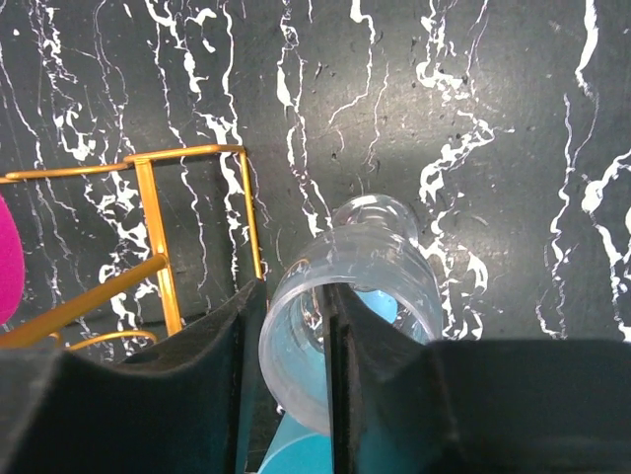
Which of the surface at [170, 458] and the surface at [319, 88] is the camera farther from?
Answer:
surface at [319, 88]
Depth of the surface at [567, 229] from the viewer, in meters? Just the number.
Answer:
0.265
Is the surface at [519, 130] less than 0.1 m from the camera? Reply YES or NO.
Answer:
NO
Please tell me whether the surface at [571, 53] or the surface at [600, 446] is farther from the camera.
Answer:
surface at [571, 53]
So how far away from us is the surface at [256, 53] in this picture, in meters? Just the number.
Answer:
0.277
